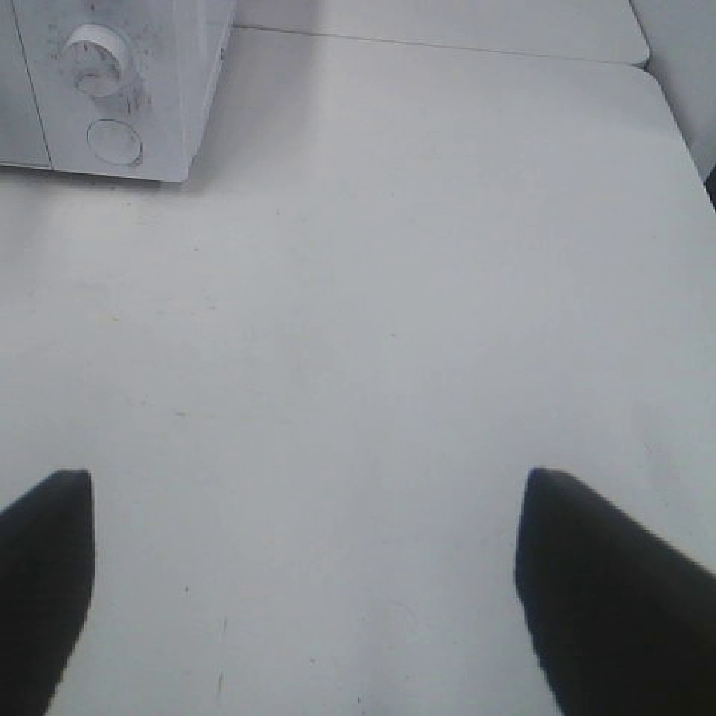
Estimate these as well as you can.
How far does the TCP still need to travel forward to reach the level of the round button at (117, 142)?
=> About 406mm
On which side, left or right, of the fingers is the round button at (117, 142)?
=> Left
